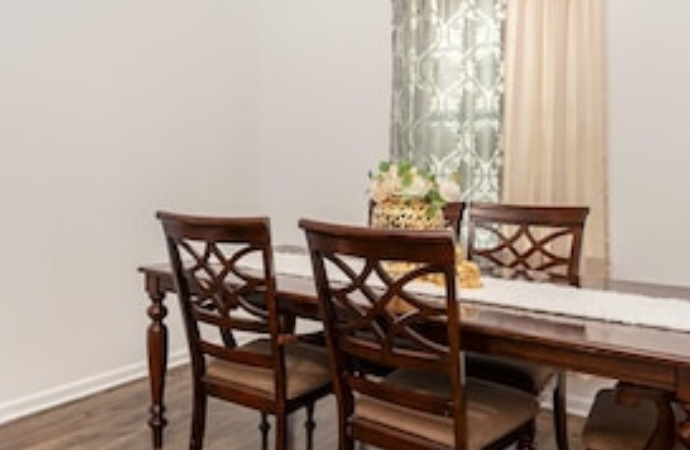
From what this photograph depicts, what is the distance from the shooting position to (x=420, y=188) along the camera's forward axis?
245 centimetres

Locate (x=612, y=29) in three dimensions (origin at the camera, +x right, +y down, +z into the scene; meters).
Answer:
(1.15, -0.89, 3.36)

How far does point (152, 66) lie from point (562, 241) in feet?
7.26

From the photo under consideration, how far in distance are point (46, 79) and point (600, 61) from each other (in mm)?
2536

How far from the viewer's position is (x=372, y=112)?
4001mm

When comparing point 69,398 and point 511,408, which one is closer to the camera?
point 511,408

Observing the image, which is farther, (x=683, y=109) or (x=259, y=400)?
(x=683, y=109)

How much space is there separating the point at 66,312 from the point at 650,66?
288 centimetres

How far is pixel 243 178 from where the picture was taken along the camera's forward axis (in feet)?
14.3

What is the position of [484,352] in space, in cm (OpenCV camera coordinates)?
(35, 34, 204)

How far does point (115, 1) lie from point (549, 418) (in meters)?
2.90

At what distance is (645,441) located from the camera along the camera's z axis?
6.78 ft

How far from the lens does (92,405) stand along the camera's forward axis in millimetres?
3154

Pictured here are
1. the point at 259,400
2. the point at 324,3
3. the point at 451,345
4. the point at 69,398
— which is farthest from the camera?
the point at 324,3

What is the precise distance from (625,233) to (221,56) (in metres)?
2.35

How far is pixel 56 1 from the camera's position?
9.88 ft

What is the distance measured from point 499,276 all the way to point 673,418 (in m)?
0.88

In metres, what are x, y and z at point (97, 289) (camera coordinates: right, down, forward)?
(-1.28, 0.33, 3.36)

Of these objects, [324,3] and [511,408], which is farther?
[324,3]

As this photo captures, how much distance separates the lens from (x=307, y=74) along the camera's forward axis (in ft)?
13.9

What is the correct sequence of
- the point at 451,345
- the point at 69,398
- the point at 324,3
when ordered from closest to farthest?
the point at 451,345 → the point at 69,398 → the point at 324,3

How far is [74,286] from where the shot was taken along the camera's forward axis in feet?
10.6

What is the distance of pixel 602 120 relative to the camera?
3378mm
